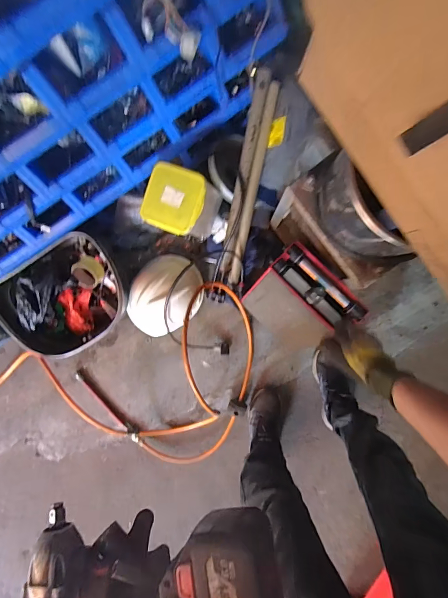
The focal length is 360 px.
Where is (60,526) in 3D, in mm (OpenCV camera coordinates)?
(-177, 247, 385)

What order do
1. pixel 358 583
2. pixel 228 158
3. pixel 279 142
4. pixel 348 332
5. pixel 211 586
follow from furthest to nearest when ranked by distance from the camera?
pixel 358 583 → pixel 228 158 → pixel 279 142 → pixel 348 332 → pixel 211 586

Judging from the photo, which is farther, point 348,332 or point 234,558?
point 348,332

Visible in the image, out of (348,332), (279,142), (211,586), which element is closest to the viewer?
(211,586)

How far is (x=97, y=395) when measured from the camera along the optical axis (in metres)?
1.186

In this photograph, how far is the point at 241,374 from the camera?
1.155m

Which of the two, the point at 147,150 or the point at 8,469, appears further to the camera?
the point at 8,469

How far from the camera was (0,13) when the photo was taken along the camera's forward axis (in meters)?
0.478

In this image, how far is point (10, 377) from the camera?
119.3cm

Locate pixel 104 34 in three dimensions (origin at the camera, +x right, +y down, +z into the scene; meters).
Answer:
(-0.191, -0.424, 0.569)

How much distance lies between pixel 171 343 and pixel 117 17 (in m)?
0.831

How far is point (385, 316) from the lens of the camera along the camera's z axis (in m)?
1.132

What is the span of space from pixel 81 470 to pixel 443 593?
1.057 meters

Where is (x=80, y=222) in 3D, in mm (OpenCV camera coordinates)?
(-393, -210, 969)

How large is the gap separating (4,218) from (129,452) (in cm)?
80.8

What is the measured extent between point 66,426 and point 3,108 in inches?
38.10

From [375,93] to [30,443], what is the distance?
1.367 m

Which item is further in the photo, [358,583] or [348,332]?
[358,583]

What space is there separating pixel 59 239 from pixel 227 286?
496mm

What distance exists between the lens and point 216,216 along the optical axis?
3.506 ft

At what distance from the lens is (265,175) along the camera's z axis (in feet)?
3.274

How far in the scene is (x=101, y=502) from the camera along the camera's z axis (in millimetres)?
1175

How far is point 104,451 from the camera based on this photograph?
1165mm
